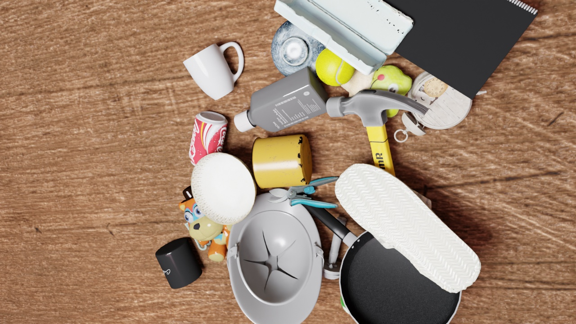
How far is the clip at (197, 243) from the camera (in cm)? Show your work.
Edge pixels: (184, 224), (209, 245)
Physical size across the line of sight ≈ 7.4 cm
Apparent size = √((209 - 184)² + (245 - 224)²) = 33 px
Focal length ≈ 410 px
Distance from the camera = focal length × physical size / apparent size = 410 × 7.4 / 33 = 91.9 cm
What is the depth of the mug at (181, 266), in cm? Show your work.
Edge pixels: (170, 241), (189, 284)
Physical size across the line of sight ≈ 10.9 cm
Apparent size = √((189 - 170)² + (284 - 241)²) = 47 px
Distance from the camera = focal length × physical size / apparent size = 410 × 10.9 / 47 = 95.1 cm
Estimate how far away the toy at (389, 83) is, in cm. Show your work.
Edge pixels: (409, 76), (387, 117)
Physical size across the line of sight ≈ 8.1 cm
Apparent size = √((409 - 387)² + (117 - 76)²) = 47 px
Distance from the camera = focal length × physical size / apparent size = 410 × 8.1 / 47 = 70.7 cm
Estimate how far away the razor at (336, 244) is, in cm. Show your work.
Edge pixels: (338, 216), (330, 279)
Physical size across the line of sight ≈ 12.9 cm
Apparent size = √((338 - 330)² + (279 - 216)²) = 64 px
Distance from the camera = focal length × physical size / apparent size = 410 × 12.9 / 64 = 82.6 cm
